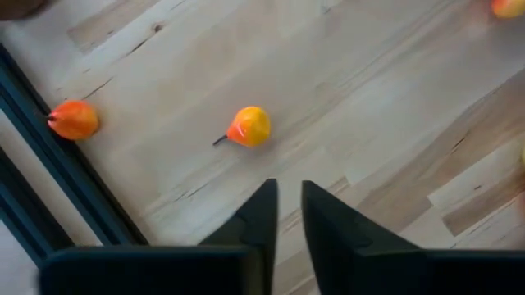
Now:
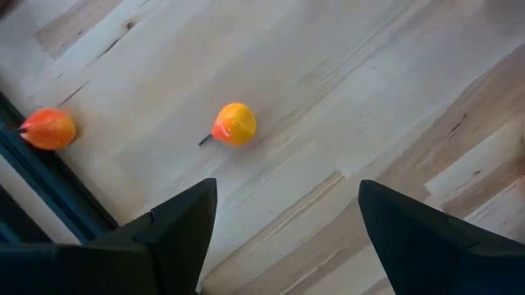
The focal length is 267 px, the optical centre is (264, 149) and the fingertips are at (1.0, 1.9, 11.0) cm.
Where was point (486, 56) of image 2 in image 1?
[488, 78]
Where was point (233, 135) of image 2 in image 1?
[248, 137]
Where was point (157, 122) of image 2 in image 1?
[174, 120]
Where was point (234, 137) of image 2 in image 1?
[249, 139]
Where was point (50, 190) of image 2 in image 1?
[69, 179]
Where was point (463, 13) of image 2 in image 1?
[468, 38]
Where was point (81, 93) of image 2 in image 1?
[105, 88]
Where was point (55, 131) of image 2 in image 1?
[79, 122]
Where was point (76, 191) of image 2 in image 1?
[92, 181]
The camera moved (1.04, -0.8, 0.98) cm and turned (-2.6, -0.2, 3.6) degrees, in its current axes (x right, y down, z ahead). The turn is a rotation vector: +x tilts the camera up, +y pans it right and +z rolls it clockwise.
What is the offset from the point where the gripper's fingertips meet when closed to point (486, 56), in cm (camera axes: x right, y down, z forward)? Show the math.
Same point in image 1: (488, 78)
Lens distortion: small
Corrected for the turn = (488, 78) rotated by (2.6, 0.2, -3.6) degrees = (487, 50)
Parallax in y = 50 - 56 = -6 px, too small to triangulate
Estimated depth: about 20.8 cm
Right of the camera: about 17.6 cm
Down from the camera: about -7.4 cm
From the fingertips = (right, down, depth) - fingertips = (17.6, -7.4, 20.8) - (1.0, 1.9, 11.0) = (16.6, -9.3, 9.8) cm
Would the fingertips close on that exact spot? no
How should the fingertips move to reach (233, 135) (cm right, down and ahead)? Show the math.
Same point in image 1: (248, 137)
Lens distortion: small
Corrected for the turn = (248, 137) rotated by (2.6, 0.2, -3.6) degrees = (248, 126)
Parallax in x = 248 - 233 = 15 px
Pixels from centre = 248 - 264 = -16 px
Depth = (focal length * move right - pixels from centre * move ahead) / parallax = (267 * 1.04 - (-16) * 0.98) / 15 = (277.68 - (-15.68)) / 15 = 293.36 / 15 = 19.6 cm
Right of the camera = (x - centre x) * depth / focal length = (233 - 264) * 19.6 / 267 = -2.3 cm
Down from the camera = (y - centre y) * depth / focal length = (135 - 149) * 19.6 / 267 = -1.0 cm
From the fingertips = (right, down, depth) - fingertips = (-2.3, -1.0, 19.6) - (1.0, 1.9, 11.0) = (-3.3, -2.9, 8.6) cm
Would the fingertips close on that exact spot? no
